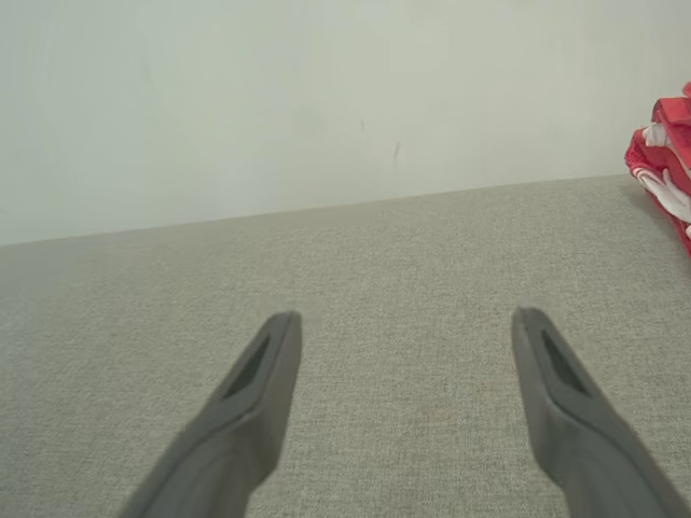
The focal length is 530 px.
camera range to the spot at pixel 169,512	7 cm
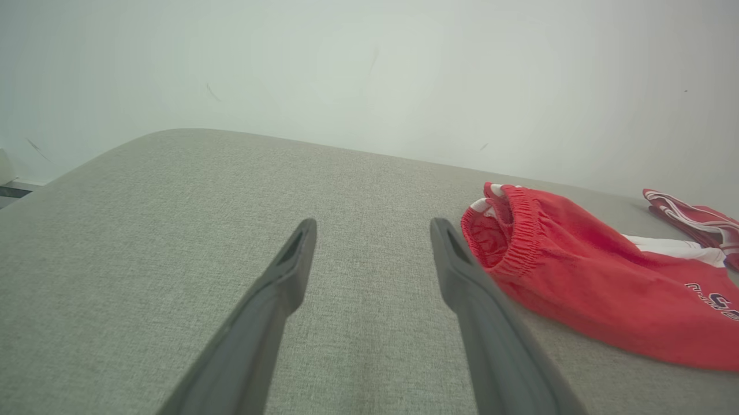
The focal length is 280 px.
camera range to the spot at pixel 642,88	55 cm
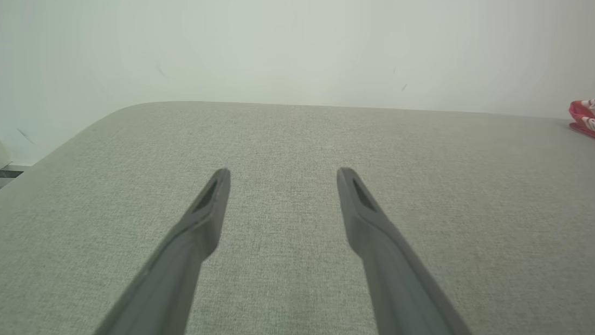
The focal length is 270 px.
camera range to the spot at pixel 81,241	21 cm
